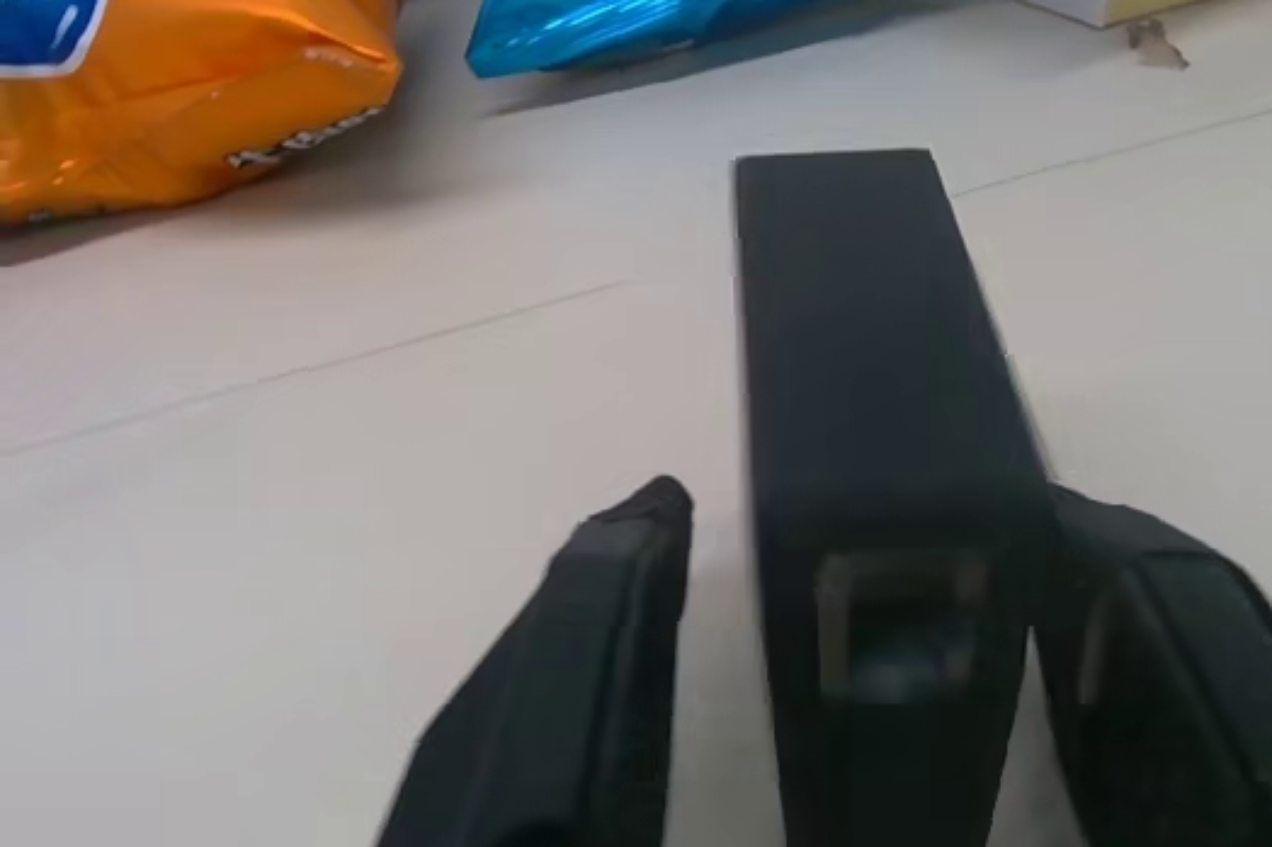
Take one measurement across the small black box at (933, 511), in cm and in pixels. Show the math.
Physical size ≈ 2.3 cm
Edges: (754, 525), (1054, 503)
Size in pixels = √((1054 - 754)² + (525 - 503)²) = 301 px
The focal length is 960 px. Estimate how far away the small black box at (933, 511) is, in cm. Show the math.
Distance from the camera = focal length · physical size / size in pixels = 960 · 2.3 / 301 = 7.3 cm
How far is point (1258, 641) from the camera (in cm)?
6.9
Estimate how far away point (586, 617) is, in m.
0.08
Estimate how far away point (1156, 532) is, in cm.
8.9
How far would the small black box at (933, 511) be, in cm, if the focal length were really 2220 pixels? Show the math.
Distance from the camera = focal length · physical size / size in pixels = 2220 · 2.3 / 301 = 17.0 cm
